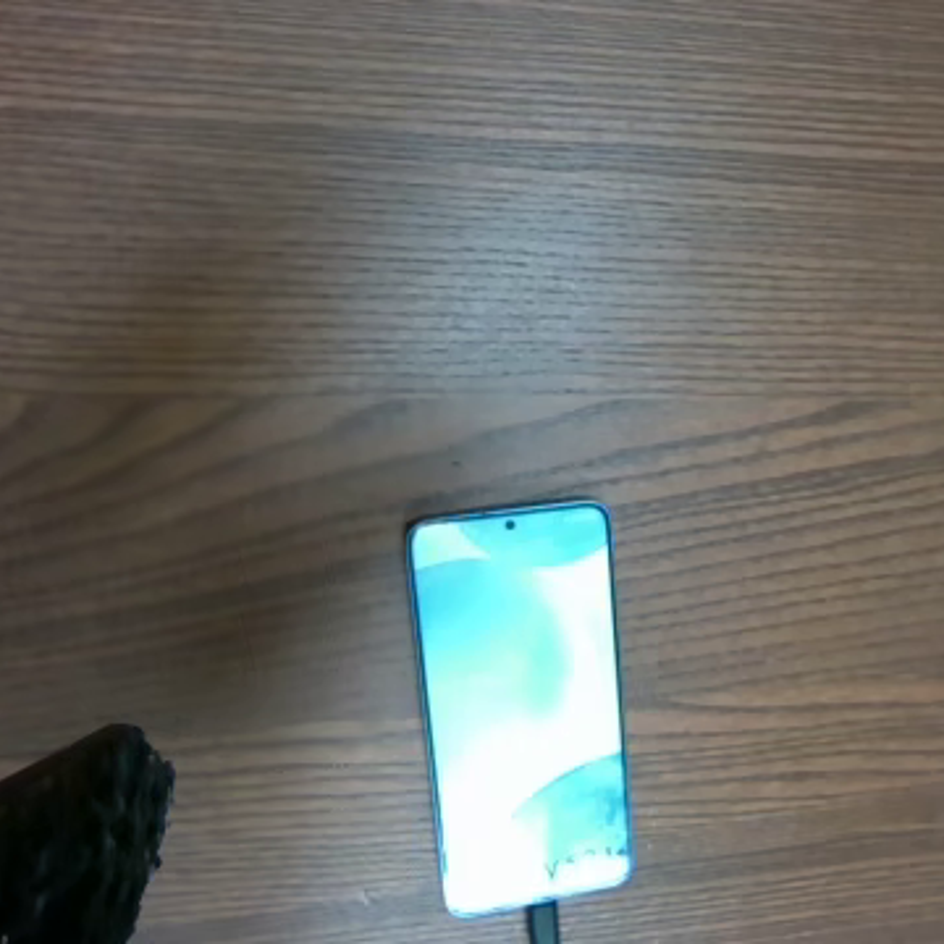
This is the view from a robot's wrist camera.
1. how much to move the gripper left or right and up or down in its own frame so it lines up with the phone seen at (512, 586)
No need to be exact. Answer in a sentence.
The gripper should go 1 in to the left and 4 in down.
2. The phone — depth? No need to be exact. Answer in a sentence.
From the viewpoint of this photo, the phone is 12 in away.
